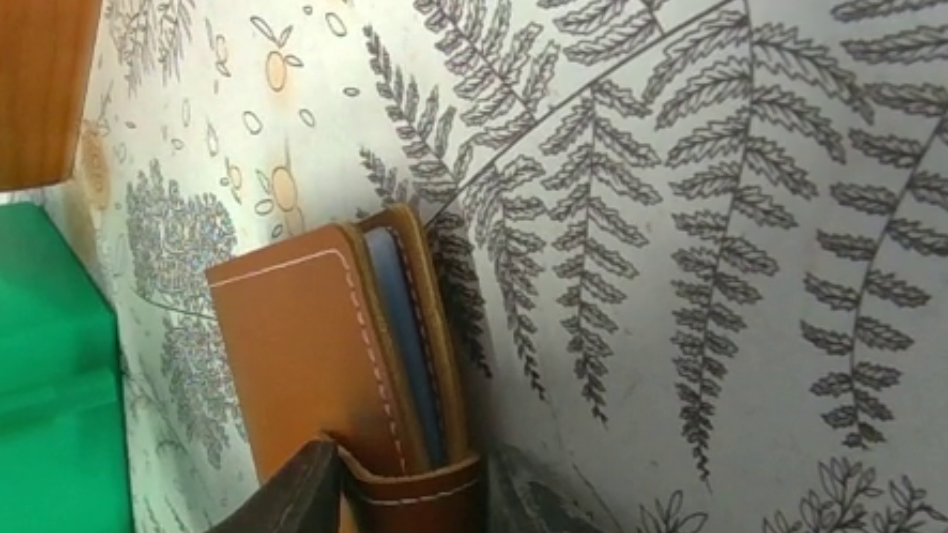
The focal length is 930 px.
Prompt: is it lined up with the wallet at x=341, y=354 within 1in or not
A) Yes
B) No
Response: A

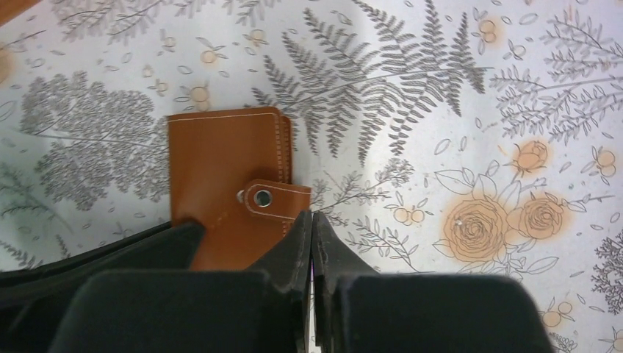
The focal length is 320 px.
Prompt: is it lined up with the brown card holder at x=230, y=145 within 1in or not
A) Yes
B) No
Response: B

